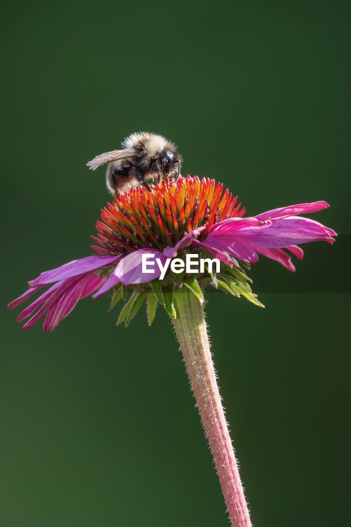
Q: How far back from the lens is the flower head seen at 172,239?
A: 19.6cm
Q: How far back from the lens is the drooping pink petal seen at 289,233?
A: 17.7cm
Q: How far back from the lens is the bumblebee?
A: 22.1cm
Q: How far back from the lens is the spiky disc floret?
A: 19.7cm
